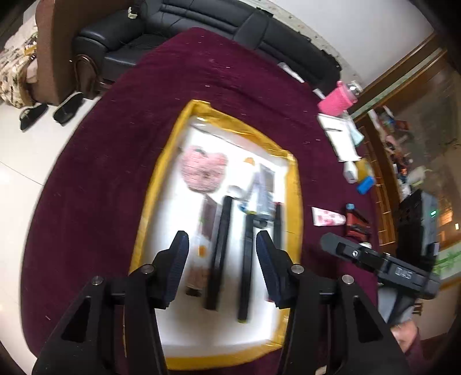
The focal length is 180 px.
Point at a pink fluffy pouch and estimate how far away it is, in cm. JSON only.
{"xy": [201, 170], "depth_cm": 18.8}
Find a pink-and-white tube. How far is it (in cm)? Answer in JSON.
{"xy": [328, 216], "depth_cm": 31.4}
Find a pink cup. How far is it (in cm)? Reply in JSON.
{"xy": [337, 97], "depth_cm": 44.2}
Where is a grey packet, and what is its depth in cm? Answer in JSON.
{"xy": [264, 187], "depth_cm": 24.6}
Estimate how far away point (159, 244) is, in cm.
16.7
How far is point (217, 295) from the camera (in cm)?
17.1
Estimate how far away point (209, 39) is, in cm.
38.7
